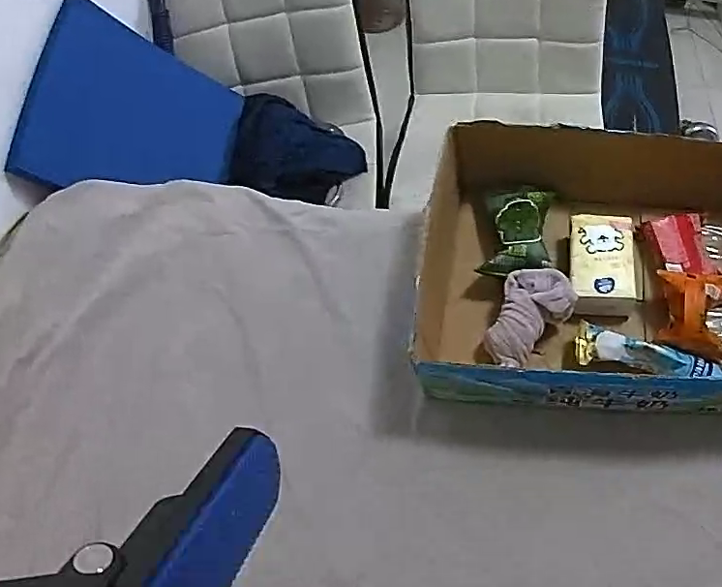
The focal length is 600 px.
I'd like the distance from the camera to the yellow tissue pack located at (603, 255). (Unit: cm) approximately 52.0cm
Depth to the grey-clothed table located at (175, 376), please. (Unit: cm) approximately 58.2cm
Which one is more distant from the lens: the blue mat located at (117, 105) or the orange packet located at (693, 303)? the blue mat
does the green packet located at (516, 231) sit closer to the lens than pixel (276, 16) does yes
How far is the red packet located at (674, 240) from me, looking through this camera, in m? approximately 0.521m
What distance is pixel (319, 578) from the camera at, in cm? approximately 45.9cm
